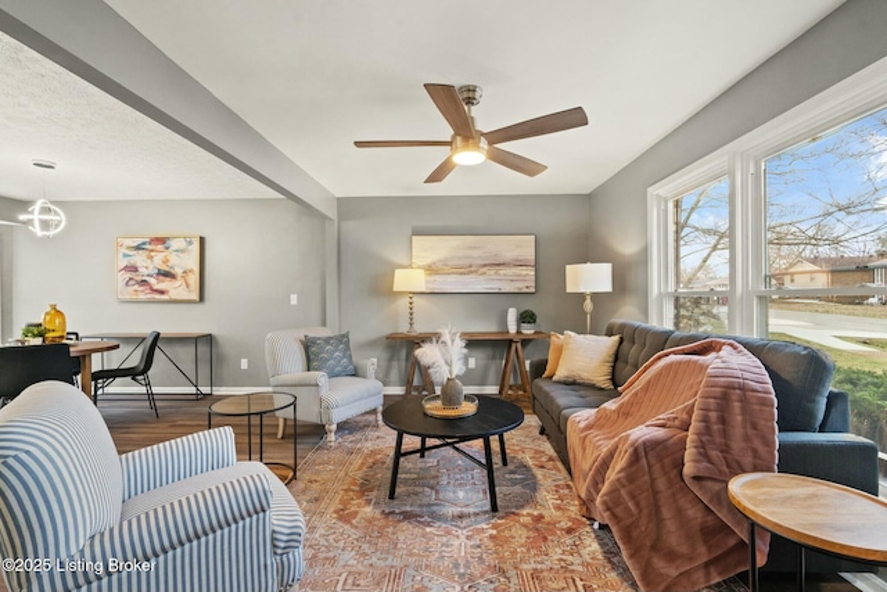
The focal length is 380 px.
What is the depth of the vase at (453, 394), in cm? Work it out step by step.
Edge pixels: (452, 378), (452, 407)
True size ≈ 17.7 cm
Size in the image = 407 − 378 = 29 px
Depth = focal length × true size ÷ size in the image = 380 × 17.7 ÷ 29 = 231.9 cm
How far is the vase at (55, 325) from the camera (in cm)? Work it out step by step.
Edge pixels: (53, 303), (55, 342)
True size ≈ 34.0 cm
Size in the image = √((55 − 53)² + (342 − 303)²) = 39 px
Depth = focal length × true size ÷ size in the image = 380 × 34.0 ÷ 39 = 331.3 cm
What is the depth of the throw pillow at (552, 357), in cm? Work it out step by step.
Edge pixels: (558, 333), (549, 378)
True size ≈ 38.1 cm
Size in the image = √((558 − 549)² + (378 − 333)²) = 46 px
Depth = focal length × true size ÷ size in the image = 380 × 38.1 ÷ 46 = 314.7 cm
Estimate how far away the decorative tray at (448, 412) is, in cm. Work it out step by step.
Edge pixels: (422, 407), (478, 406)
True size ≈ 33.7 cm
Size in the image = √((478 − 422)² + (407 − 406)²) = 56 px
Depth = focal length × true size ÷ size in the image = 380 × 33.7 ÷ 56 = 228.7 cm
